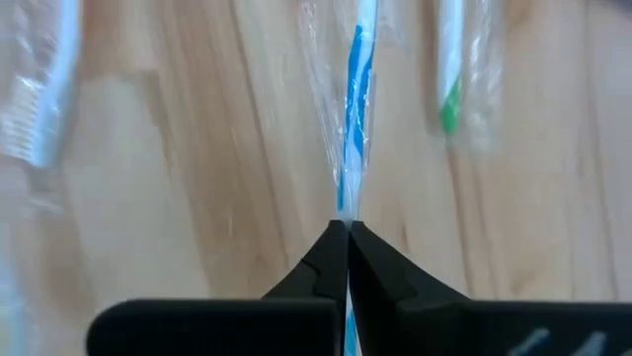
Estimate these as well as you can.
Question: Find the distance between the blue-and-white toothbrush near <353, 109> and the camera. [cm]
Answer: 13.6

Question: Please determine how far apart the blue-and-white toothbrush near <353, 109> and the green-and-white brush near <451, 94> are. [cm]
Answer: 4.5

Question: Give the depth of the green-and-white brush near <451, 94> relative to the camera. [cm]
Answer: 14.1

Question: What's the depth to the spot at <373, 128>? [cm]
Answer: 13.8

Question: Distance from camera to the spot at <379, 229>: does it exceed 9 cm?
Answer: Yes.

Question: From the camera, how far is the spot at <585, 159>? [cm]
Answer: 14.9

